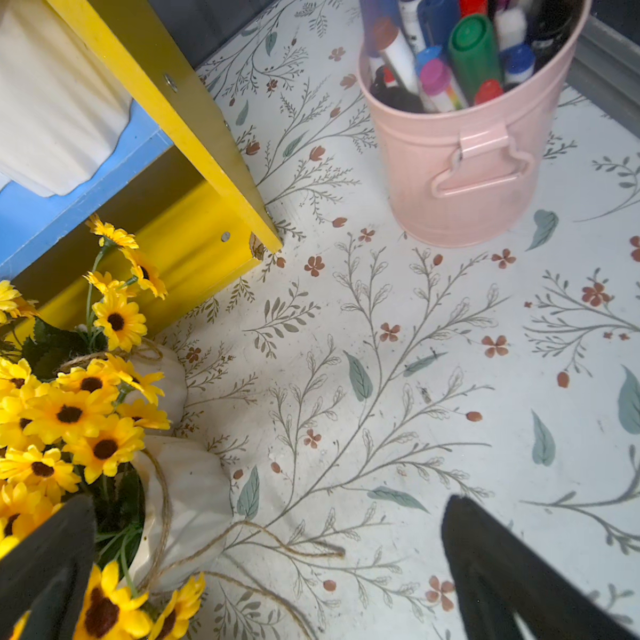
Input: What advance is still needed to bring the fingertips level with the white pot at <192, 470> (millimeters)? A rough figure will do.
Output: About 106 mm.
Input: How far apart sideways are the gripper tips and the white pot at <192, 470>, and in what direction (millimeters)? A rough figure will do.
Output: I'd say 56 mm to the left.
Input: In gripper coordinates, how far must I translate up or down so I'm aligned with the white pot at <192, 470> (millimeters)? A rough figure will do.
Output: Move the gripper 104 mm down.
